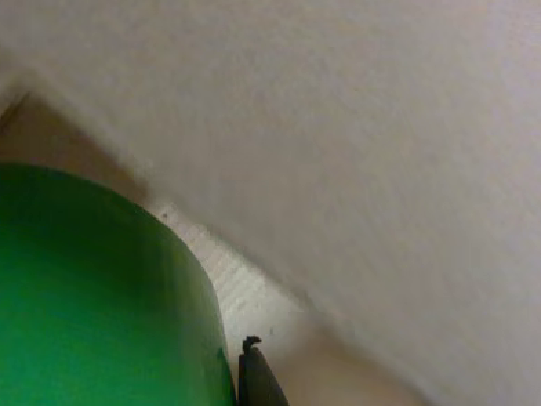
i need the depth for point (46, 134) 13.0 cm
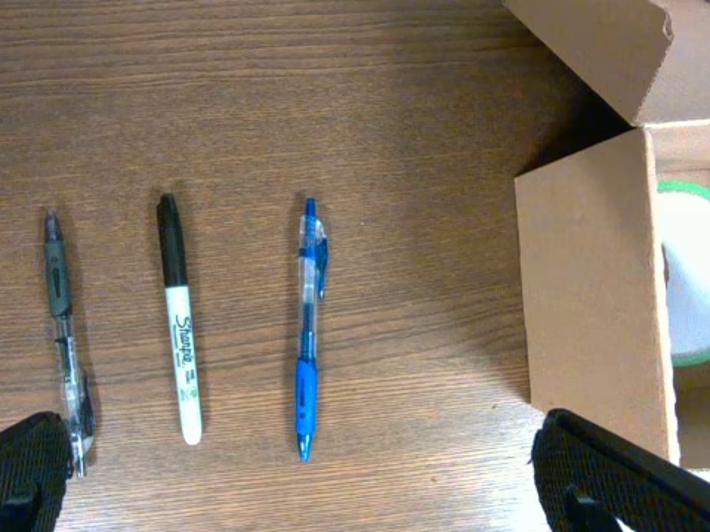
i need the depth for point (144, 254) 25.8 cm
